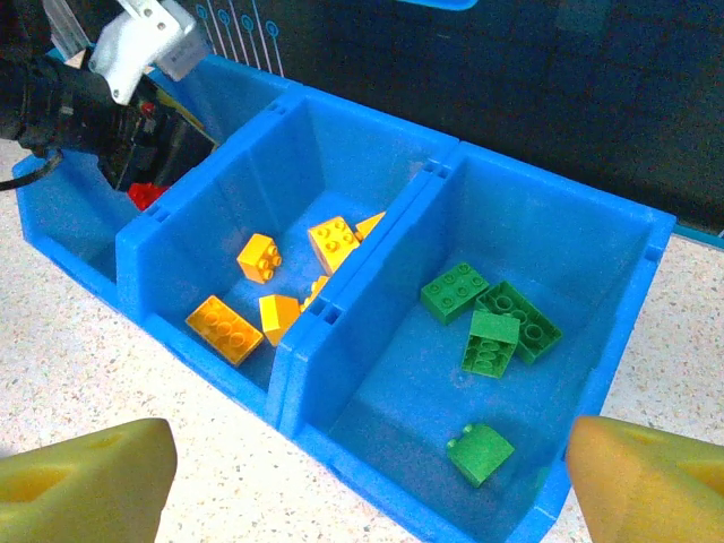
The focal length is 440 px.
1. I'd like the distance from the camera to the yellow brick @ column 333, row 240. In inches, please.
15.0 in or so.
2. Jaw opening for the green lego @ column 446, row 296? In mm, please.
Roughly 34 mm.
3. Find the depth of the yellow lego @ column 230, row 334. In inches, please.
Looks like 14.1 in.
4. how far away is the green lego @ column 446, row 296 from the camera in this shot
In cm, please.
Maybe 36.0 cm.
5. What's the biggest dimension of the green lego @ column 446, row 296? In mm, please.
I make the green lego @ column 446, row 296 about 52 mm.
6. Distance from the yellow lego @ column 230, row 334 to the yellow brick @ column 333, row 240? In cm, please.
It's about 11.5 cm.
